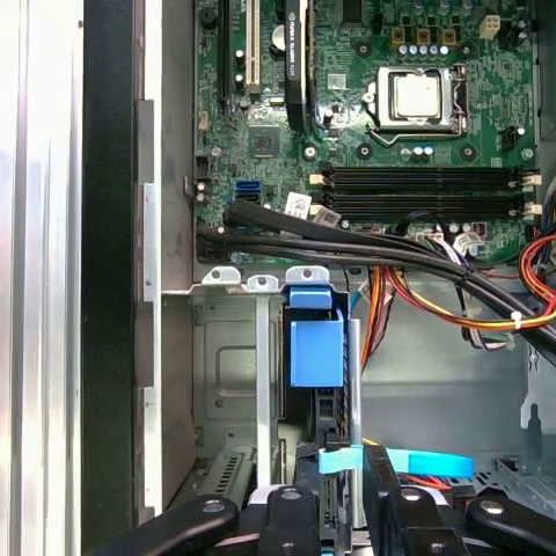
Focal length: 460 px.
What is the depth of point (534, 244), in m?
0.301
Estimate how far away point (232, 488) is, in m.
0.261
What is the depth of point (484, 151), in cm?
32.9
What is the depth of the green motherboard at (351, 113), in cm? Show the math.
Physical size ≈ 24.3 cm
Opposite edges: (197, 113), (533, 113)
Size in the image = 533 − 197 = 336 px
Distance from the camera = focal length × physical size ÷ size in the image = 460 × 24.3 ÷ 336 = 33.3 cm
